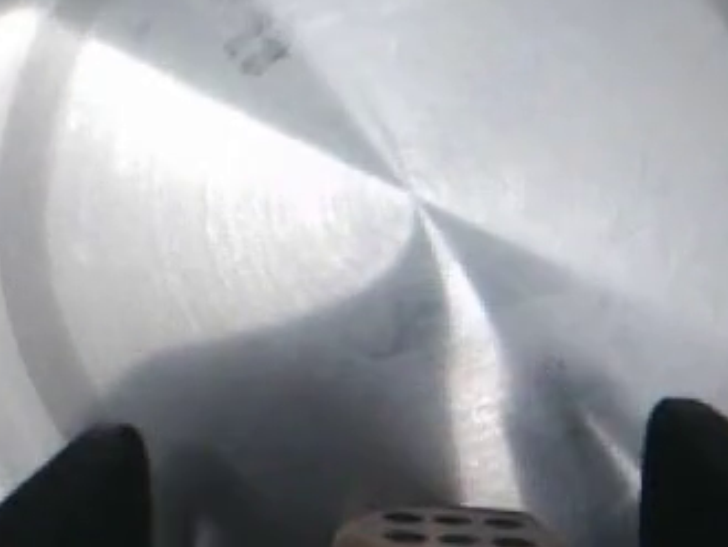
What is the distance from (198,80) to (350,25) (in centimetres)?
2.3

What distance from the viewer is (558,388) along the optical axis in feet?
0.50

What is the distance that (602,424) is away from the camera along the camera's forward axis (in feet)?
0.50

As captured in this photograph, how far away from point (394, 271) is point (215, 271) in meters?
0.03

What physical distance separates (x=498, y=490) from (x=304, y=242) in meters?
0.04

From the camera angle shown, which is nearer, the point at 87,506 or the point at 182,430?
the point at 87,506

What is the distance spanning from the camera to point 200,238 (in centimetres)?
15.3

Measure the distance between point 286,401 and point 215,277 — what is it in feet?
0.07

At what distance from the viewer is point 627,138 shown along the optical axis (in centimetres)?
15.5

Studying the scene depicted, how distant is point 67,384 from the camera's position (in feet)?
0.49

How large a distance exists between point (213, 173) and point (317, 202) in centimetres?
1.5

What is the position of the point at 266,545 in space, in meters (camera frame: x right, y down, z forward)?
(-0.013, 0.037, 0.150)

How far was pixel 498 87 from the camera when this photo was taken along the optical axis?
0.15m

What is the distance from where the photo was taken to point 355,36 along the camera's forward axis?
156mm

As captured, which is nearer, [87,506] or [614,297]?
[87,506]

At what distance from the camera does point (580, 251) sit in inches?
6.06

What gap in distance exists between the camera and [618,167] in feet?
0.51

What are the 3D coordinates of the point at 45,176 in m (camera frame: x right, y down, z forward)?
(-0.045, -0.014, 0.153)

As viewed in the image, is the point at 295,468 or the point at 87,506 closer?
the point at 87,506

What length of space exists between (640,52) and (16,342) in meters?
0.10

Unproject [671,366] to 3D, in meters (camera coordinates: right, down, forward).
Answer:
(0.043, 0.013, 0.153)
